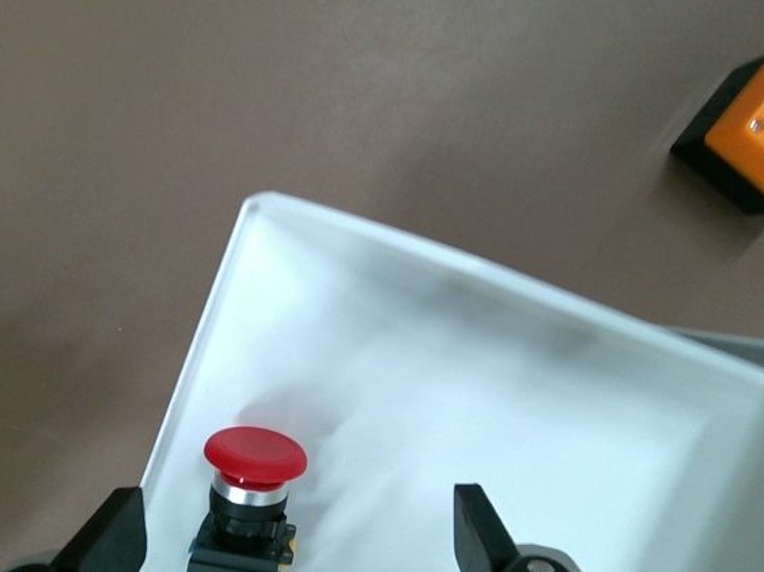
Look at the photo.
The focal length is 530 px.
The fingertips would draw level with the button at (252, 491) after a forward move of 2.1 cm.
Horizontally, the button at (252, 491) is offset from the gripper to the left.
